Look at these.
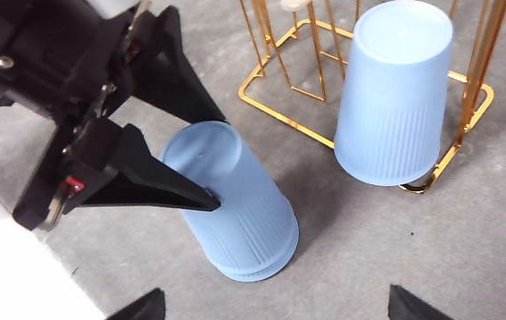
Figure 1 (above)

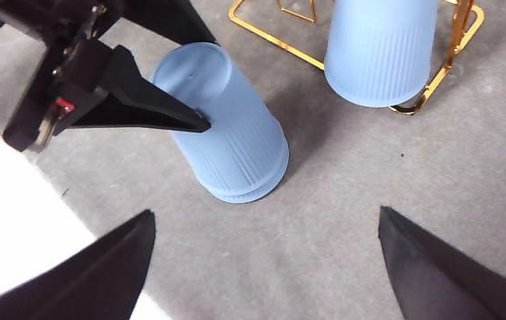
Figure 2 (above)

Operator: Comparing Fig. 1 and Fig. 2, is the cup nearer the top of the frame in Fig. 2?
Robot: Yes.
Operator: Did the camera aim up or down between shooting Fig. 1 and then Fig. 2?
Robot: Down.
